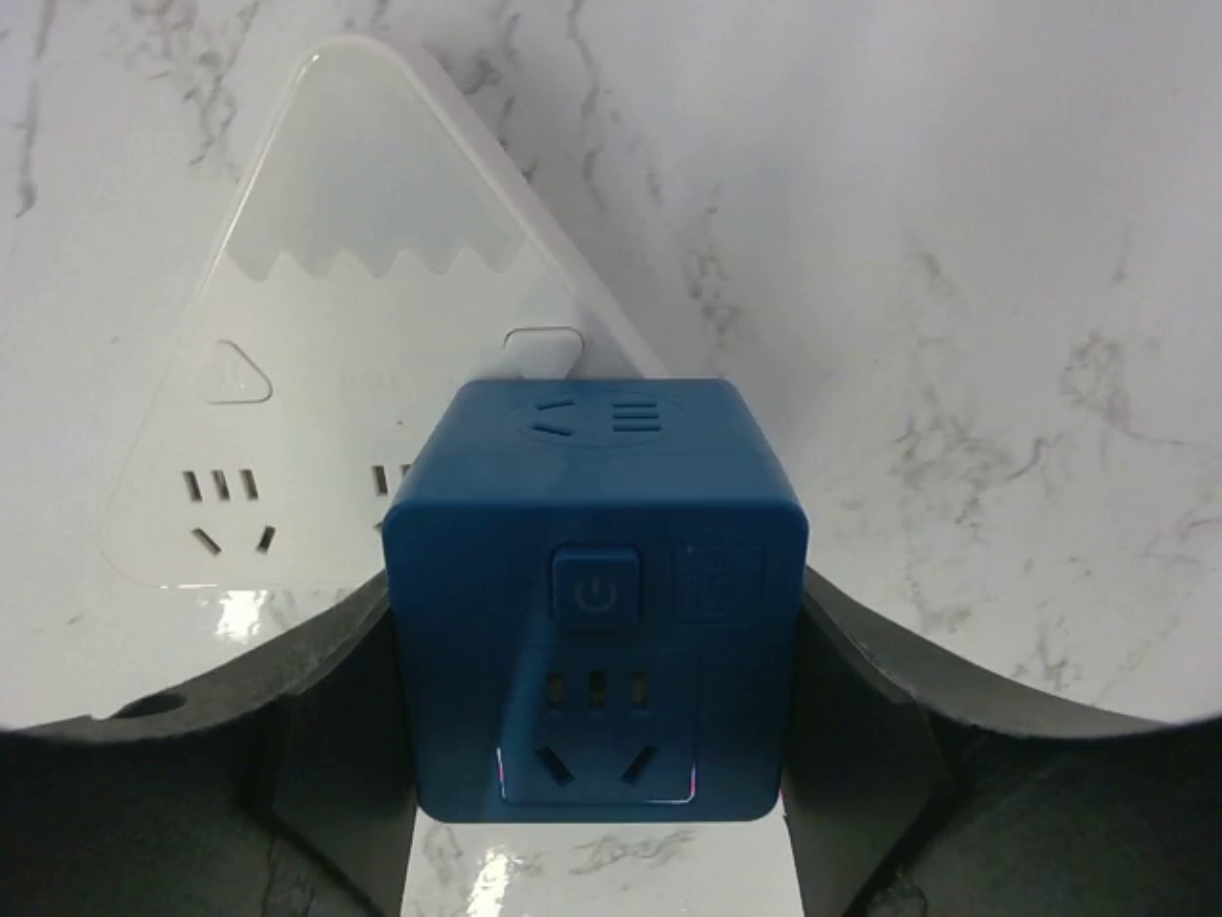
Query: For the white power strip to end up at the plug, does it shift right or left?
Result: right
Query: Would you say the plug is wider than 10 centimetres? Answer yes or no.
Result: no
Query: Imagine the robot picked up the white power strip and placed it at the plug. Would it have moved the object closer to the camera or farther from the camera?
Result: closer
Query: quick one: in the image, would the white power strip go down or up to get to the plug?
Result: down
